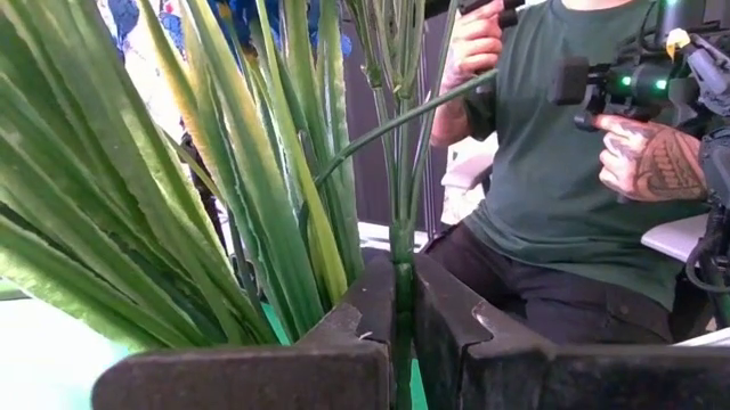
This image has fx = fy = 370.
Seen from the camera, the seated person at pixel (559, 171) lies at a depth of 65.8 centimetres.
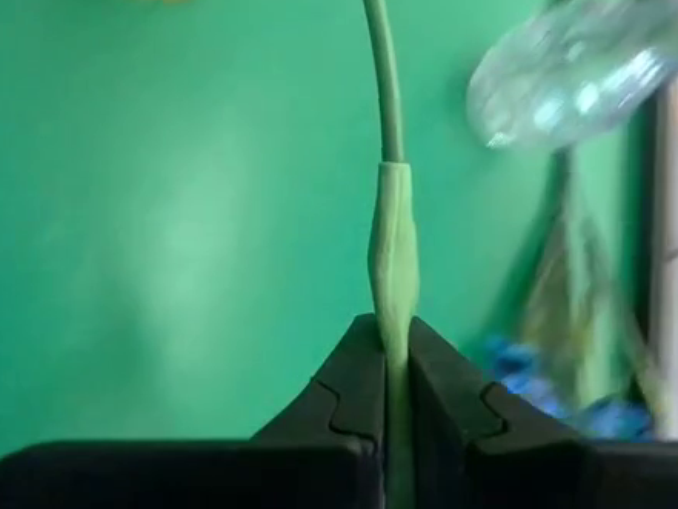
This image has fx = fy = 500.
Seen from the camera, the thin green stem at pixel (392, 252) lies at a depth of 10.0 centimetres.
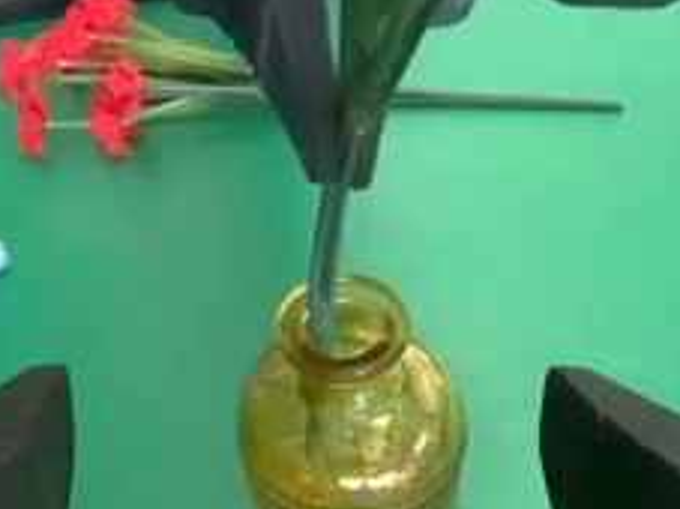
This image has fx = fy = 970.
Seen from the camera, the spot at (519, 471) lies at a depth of 36.4 centimetres.
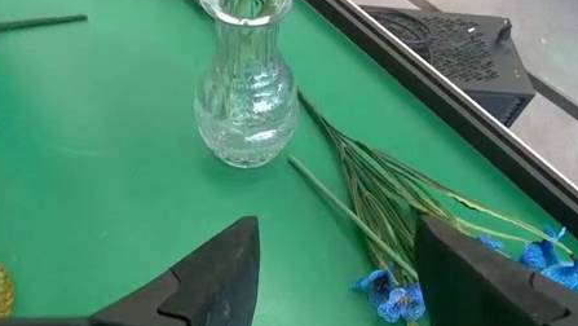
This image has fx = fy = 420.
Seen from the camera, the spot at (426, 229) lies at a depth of 10.0 centimetres.
